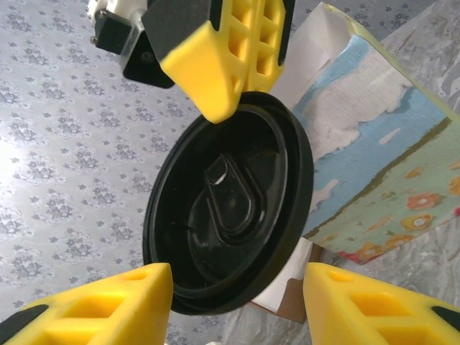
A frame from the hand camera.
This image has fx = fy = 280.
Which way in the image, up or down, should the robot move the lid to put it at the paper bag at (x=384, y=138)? Up
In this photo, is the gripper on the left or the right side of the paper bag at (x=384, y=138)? Left
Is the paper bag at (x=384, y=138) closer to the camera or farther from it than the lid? Farther
